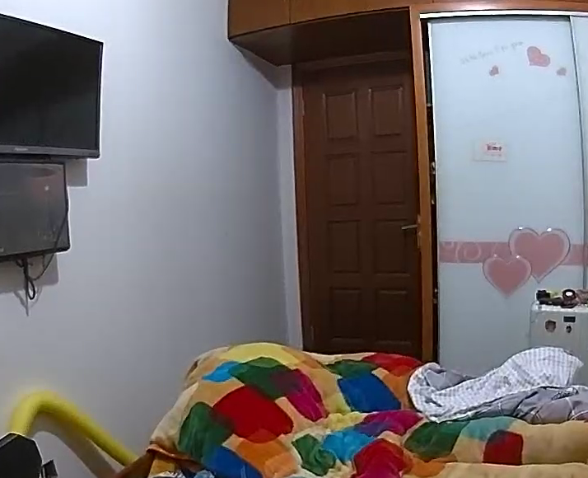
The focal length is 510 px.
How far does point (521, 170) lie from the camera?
217.2 cm

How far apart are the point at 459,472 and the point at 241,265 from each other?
2.09m

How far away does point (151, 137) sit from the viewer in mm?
2119

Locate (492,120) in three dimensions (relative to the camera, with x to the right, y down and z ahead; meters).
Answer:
(0.897, -0.585, 2.222)

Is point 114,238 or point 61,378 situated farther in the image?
point 114,238

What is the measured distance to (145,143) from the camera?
208.1cm

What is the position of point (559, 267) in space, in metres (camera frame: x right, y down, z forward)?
(1.200, 0.091, 2.100)

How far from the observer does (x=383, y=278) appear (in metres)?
3.08

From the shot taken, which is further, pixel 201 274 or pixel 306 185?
pixel 306 185

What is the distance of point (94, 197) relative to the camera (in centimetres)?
179.1

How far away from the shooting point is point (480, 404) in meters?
1.04

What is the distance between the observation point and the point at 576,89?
2043mm

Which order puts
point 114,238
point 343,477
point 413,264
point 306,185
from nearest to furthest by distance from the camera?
point 343,477, point 114,238, point 413,264, point 306,185

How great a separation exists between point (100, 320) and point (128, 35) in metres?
1.17

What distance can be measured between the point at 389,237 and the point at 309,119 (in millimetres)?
935

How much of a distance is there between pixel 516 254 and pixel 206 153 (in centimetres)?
157.1

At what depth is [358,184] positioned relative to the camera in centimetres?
312.6

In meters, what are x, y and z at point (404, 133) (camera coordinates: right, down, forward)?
(0.646, -0.649, 2.992)

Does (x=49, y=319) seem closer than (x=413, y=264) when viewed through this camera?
Yes

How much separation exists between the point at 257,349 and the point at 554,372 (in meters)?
0.78

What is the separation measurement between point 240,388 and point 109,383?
0.91 metres

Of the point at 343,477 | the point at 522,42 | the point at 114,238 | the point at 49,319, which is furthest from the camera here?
the point at 522,42

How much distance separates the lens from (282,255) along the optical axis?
10.899 ft
